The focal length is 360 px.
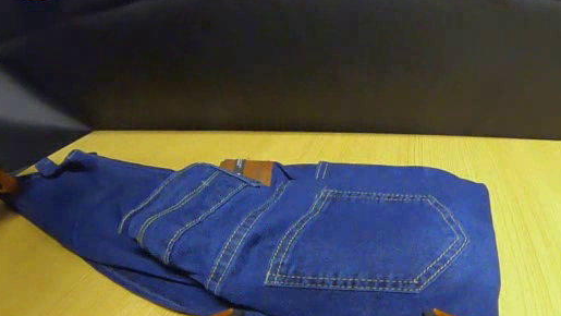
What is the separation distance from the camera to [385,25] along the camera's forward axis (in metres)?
0.377

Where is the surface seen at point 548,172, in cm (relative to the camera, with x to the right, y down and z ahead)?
(31.6, 1.8, 32.5)

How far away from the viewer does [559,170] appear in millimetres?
324

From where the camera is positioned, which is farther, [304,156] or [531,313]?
[304,156]

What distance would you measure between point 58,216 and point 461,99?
1.748 feet

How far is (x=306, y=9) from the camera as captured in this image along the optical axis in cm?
39.1

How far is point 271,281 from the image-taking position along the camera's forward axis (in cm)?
20.9

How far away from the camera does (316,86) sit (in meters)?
0.460

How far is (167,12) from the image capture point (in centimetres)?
43.7

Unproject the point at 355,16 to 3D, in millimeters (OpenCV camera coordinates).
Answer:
(85, -193, 381)

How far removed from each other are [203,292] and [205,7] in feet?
1.271

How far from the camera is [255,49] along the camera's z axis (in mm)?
446

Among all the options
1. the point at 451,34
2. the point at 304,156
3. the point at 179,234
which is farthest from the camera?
the point at 304,156

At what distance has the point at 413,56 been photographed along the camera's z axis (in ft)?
1.284

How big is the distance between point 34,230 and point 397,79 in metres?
0.506

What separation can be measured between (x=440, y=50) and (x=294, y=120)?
0.769 ft

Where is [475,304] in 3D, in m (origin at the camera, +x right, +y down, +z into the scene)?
(0.115, 0.101, 0.169)

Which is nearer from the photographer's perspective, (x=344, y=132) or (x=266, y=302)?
(x=266, y=302)

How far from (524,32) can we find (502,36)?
0.100 feet

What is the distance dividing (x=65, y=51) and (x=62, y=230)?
39.6 centimetres

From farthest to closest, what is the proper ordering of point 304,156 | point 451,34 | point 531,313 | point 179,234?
point 304,156, point 451,34, point 179,234, point 531,313

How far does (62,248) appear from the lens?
30.7cm
